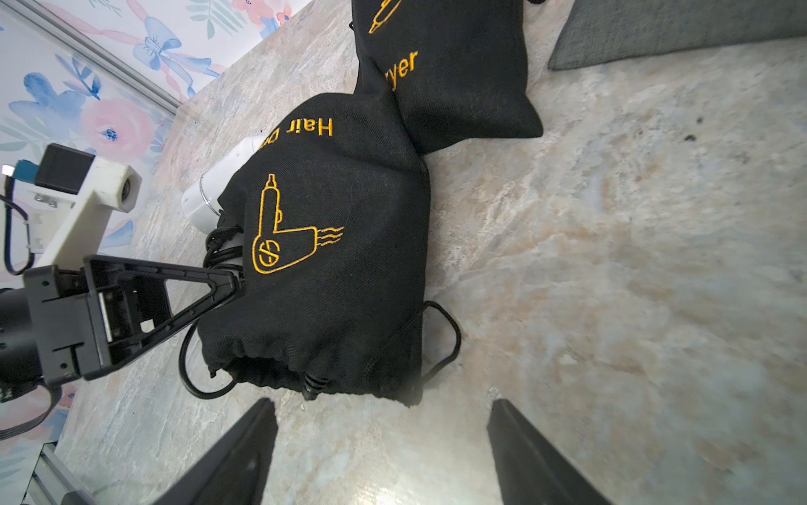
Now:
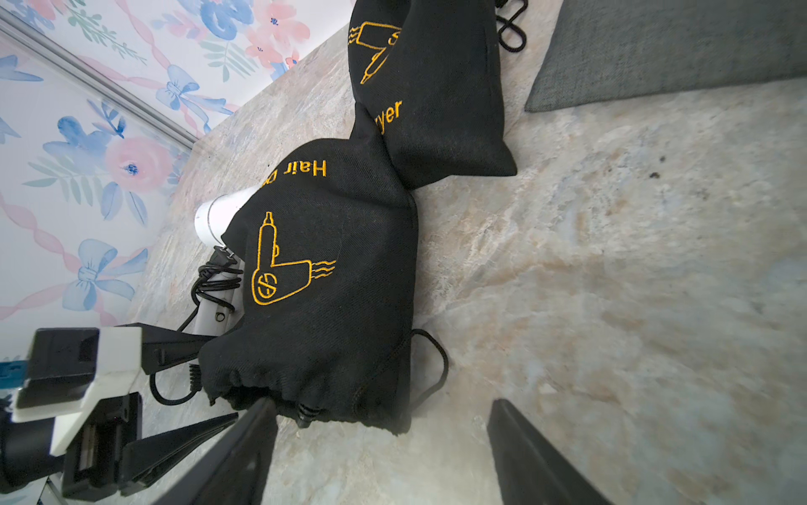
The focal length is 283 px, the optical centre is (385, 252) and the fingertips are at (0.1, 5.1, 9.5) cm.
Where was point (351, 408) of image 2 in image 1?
[363, 379]
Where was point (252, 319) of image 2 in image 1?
[254, 288]
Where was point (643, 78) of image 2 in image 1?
[684, 30]
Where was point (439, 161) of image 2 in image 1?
[456, 121]
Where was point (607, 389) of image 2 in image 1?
[632, 359]
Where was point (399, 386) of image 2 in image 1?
[411, 358]
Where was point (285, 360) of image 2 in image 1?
[292, 329]
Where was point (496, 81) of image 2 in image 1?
[520, 33]
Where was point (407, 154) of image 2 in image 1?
[421, 112]
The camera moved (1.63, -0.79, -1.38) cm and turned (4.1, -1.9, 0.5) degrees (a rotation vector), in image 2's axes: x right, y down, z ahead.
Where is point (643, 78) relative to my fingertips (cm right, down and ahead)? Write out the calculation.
In image 1: (684, 30)
Lens distortion: small
Without the rotation = (684, 30) rotated by (-4.1, 1.9, -0.5) degrees = (686, 51)
Parallax in x = 686 - 643 = 43 px
Pixels from centre = 686 - 385 = 301 px
Depth = (focal length * move right - pixels from centre * move ahead) / parallax = (283 * 1.63 - 301 * (-1.38)) / 43 = (461.29 - (-415.38)) / 43 = 876.67 / 43 = 20.4 cm
Right of the camera ~ 18.6 cm
Down from the camera ~ -11.7 cm
Offset = (right, down, depth) - fingertips = (18.6, -11.7, 20.4) - (0.1, 5.1, 9.5) = (18.5, -16.8, 10.9) cm
Is that point where the fingertips would close? no
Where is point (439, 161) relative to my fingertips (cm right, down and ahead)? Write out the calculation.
In image 1: (456, 121)
Lens distortion: small
Without the rotation = (456, 121) rotated by (-4.1, 1.9, -0.5) degrees = (463, 143)
Parallax in x = 463 - 439 = 24 px
Pixels from centre = 463 - 385 = 78 px
Depth = (focal length * move right - pixels from centre * move ahead) / parallax = (283 * 1.63 - 78 * (-1.38)) / 24 = (461.29 - (-107.64)) / 24 = 568.93 / 24 = 23.7 cm
Right of the camera ~ 4.5 cm
Down from the camera ~ -7.1 cm
Offset = (right, down, depth) - fingertips = (4.5, -7.1, 23.7) - (0.1, 5.1, 9.5) = (4.4, -12.2, 14.2) cm
Is that point where the fingertips would close? no
